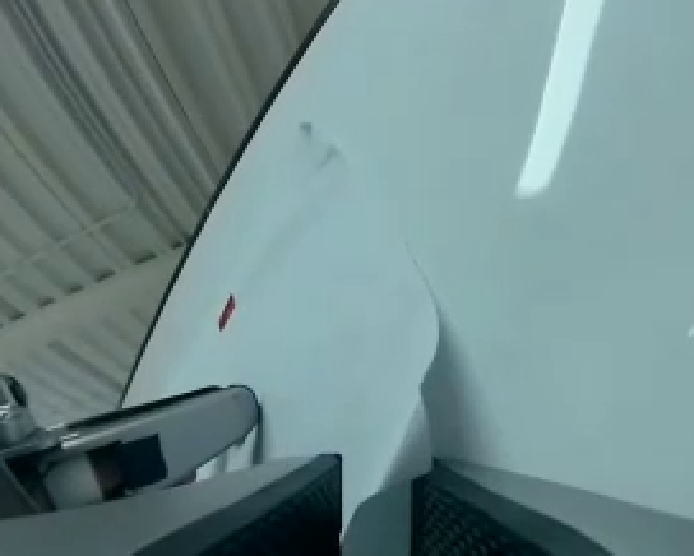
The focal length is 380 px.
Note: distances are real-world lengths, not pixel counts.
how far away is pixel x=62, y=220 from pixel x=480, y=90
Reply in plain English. 211.9 cm
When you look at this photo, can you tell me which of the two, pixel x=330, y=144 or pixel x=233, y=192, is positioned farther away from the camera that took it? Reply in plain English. Pixel x=233, y=192.
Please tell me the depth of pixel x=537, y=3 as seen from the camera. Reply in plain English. Its depth is about 11.9 cm.
